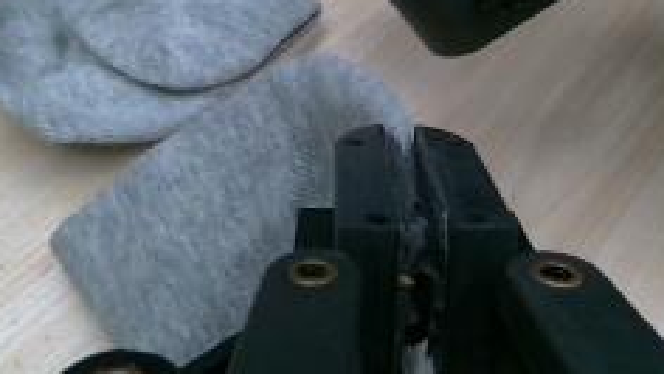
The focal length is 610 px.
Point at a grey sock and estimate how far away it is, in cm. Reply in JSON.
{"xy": [167, 248], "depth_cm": 12.5}
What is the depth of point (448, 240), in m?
0.079
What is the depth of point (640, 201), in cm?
17.9
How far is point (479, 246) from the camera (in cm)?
7.9
